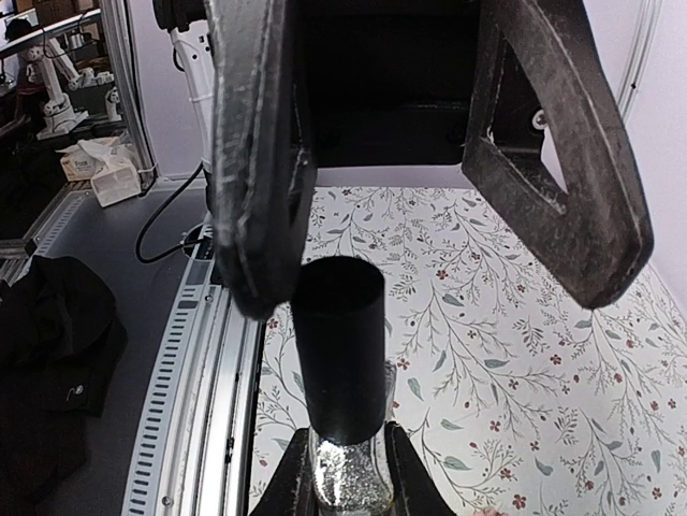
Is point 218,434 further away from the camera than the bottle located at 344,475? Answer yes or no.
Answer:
yes
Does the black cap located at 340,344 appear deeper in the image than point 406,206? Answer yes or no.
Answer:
no
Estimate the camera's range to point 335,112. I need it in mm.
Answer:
102 millimeters
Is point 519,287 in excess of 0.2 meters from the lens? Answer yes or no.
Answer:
yes
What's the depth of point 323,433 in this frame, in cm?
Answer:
7 centimeters
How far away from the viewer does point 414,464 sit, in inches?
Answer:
3 inches
